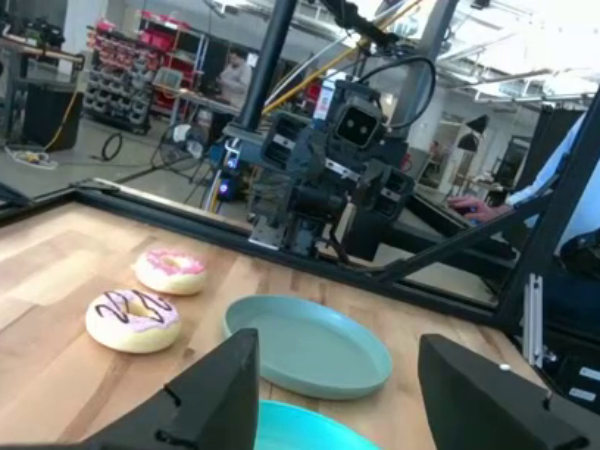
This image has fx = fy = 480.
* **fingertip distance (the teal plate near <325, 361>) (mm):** 394
